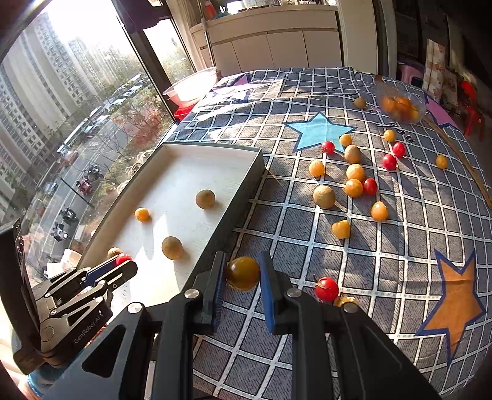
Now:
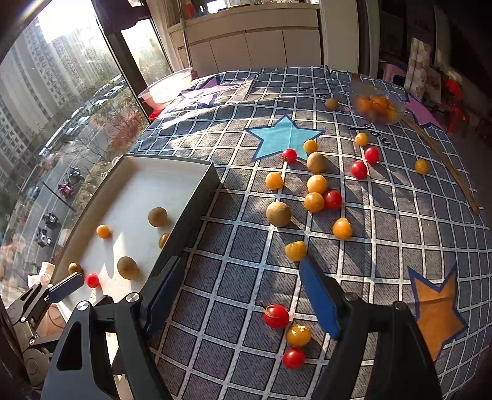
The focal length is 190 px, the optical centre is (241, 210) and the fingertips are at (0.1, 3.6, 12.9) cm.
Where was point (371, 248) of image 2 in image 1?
[403, 230]
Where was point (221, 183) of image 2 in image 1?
[266, 170]
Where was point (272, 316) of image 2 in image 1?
[325, 287]
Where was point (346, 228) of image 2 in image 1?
[383, 211]
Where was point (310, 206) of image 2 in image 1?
[351, 190]
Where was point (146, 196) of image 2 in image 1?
[189, 180]
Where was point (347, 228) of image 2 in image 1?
[383, 211]
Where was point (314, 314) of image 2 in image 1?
[358, 288]
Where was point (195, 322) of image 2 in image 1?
[245, 299]
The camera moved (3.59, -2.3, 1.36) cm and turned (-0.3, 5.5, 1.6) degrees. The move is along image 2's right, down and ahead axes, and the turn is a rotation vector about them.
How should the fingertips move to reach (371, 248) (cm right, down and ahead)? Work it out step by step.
Same point in image 1: (403, 230)
Lens distortion: too large to triangulate
Depth by eye: about 16.3 cm
Right of the camera: about 13.8 cm
Down from the camera: about 4.0 cm
Offset = (right, down, depth) - fingertips = (13.8, 4.0, 16.3) - (0.1, 3.6, 12.9) = (13.7, 0.4, 3.4) cm
Would the fingertips close on that exact spot? no
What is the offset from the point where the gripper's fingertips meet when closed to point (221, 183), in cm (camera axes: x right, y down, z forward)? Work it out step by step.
Same point in image 1: (266, 170)
Lens distortion: small
Corrected for the turn = (266, 170) rotated by (0.3, -5.5, -1.6) degrees = (247, 169)
Shift in x = 247 - 221 = 26 px
Pixels from centre = 247 - 241 = 6 px
Depth = (focal length * move right - pixels from centre * move ahead) / shift = (190 * 3.59 - 6 * 1.36) / 26 = (682.1 - 8.16) / 26 = 673.94 / 26 = 25.9 cm
Right of the camera = (x - centre x) * depth / focal length = (221 - 241) * 25.9 / 190 = -2.7 cm
Down from the camera = (y - centre y) * depth / focal length = (183 - 210) * 25.9 / 190 = -3.7 cm
Offset = (right, down, depth) - fingertips = (-2.7, -3.7, 25.9) - (0.1, 3.6, 12.9) = (-2.8, -7.3, 13.0) cm
Would the fingertips close on that exact spot? no
